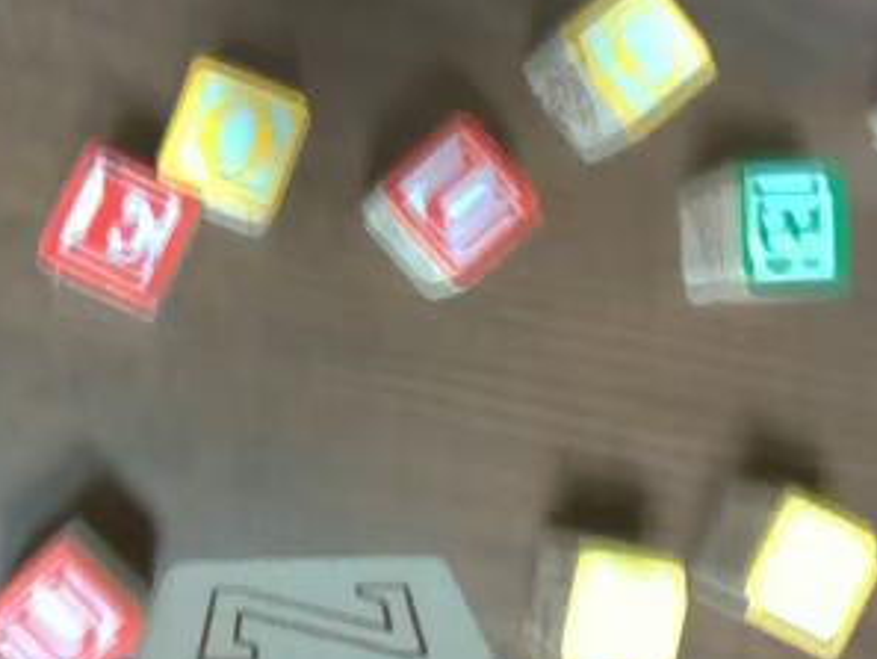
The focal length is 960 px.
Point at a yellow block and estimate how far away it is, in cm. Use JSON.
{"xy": [240, 125], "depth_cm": 22.9}
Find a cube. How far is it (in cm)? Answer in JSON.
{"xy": [621, 69], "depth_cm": 23.8}
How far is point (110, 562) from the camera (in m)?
0.257
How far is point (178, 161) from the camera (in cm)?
22.8
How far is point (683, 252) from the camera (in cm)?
27.3
